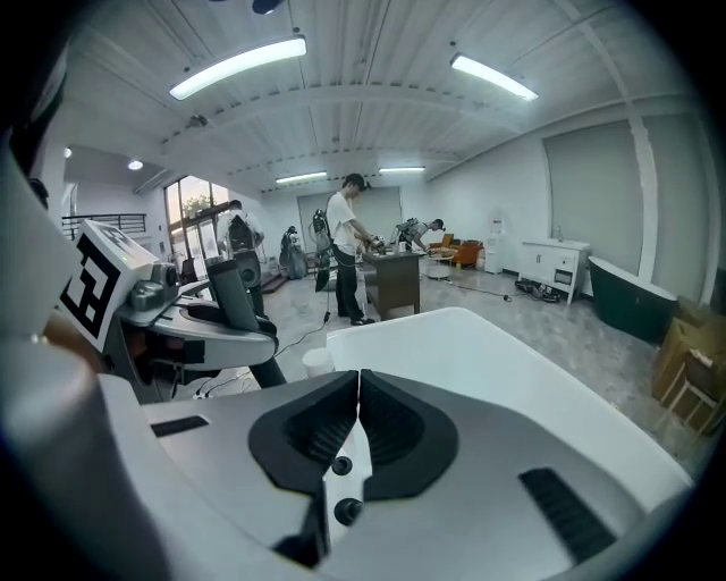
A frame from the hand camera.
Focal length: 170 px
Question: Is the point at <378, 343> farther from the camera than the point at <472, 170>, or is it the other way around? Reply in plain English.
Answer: The point at <472, 170> sits farther back.

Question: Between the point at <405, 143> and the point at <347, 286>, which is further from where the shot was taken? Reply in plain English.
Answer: I think the point at <405, 143>.

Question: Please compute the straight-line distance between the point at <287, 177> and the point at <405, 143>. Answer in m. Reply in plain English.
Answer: Just about 2.7 m.

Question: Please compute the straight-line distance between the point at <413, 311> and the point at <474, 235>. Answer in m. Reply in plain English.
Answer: Approximately 3.1 m.

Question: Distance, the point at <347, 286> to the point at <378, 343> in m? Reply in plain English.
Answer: Straight line: 1.0 m.

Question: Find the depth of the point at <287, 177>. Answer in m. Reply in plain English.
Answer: About 3.3 m.

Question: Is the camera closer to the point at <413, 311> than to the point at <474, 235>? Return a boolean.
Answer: True

